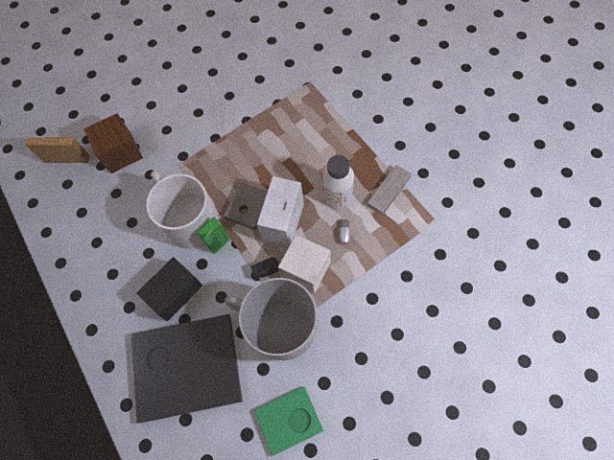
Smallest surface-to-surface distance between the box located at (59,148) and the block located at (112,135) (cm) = 2 cm
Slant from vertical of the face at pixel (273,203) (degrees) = 90 degrees
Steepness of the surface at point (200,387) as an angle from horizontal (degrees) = 0 degrees
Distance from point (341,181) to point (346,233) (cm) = 8 cm
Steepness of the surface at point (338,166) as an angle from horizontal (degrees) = 0 degrees
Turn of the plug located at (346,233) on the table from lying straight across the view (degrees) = 87 degrees
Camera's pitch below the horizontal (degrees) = 68 degrees
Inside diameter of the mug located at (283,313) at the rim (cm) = 9 cm
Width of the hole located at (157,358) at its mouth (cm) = 3 cm
